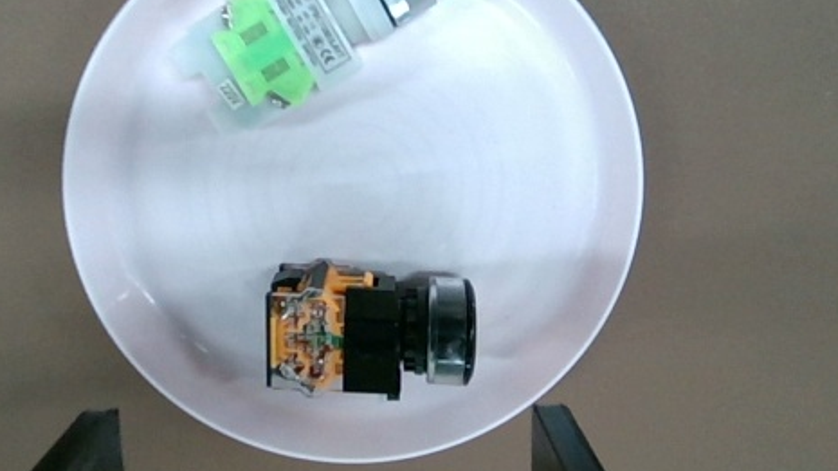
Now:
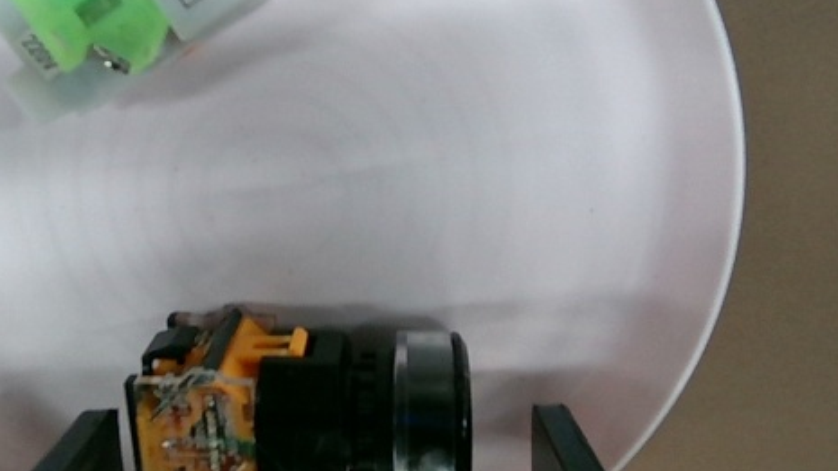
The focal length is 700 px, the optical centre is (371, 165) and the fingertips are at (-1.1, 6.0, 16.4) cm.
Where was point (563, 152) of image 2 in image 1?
[536, 167]
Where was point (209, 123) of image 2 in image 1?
[317, 141]
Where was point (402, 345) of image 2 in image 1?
[433, 284]
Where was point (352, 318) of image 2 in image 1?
[399, 269]
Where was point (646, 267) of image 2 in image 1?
[587, 243]
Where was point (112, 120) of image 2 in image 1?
[257, 136]
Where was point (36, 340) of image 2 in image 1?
[190, 279]
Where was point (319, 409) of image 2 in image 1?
[383, 317]
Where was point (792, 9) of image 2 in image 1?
[676, 84]
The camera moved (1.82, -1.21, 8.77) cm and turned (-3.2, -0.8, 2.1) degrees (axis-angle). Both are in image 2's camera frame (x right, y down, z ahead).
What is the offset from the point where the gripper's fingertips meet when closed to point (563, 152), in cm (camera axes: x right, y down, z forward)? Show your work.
Match in image 1: (536, 167)
Lens distortion: small
Corrected for the turn = (536, 167) rotated by (3.2, 0.8, -2.1) degrees = (546, 122)
Shift in y = 122 − 152 = -30 px
Pixels from centre = 122 − 165 = -43 px
Depth = (focal length × move down − pixels from centre × move ahead) / shift = (700 × (-1.21) − (-43) × 8.77) / (-30) = (-847 − (-377.11)) / (-30) = -469.89 / (-30) = 15.7 cm
Right of the camera = (x − centre x) × depth / focal length = (563 − 371) × 15.7 / 700 = 4.3 cm
Down from the camera = (y − centre y) × depth / focal length = (152 − 165) × 15.7 / 700 = -0.3 cm
Offset = (right, down, depth) − fingertips = (4.3, -0.3, 15.7) − (-1.1, 6.0, 16.4) = (5.4, -6.3, -0.7) cm
Would closing now pinch that exact spot? no
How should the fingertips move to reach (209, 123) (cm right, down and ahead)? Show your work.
Match in image 1: (317, 141)
Lens distortion: small
Corrected for the turn = (317, 141) rotated by (3.2, 0.8, -2.1) degrees = (325, 104)
Shift in x = 325 − 209 = 116 px
Pixels from centre = 325 − 371 = -46 px
Depth = (focal length × move right − pixels from centre × move ahead) / shift = (700 × 1.82 − (-46) × 8.77) / 116 = (1274 − (-403.42)) / 116 = 1677.42 / 116 = 14.5 cm
Right of the camera = (x − centre x) × depth / focal length = (209 − 371) × 14.5 / 700 = -3.4 cm
Down from the camera = (y − centre y) × depth / focal length = (123 − 165) × 14.5 / 700 = -0.9 cm
Offset = (right, down, depth) − fingertips = (-3.4, -0.9, 14.5) − (-1.1, 6.0, 16.4) = (-2.3, -6.9, -1.9) cm
Would closing now pinch that exact spot? no
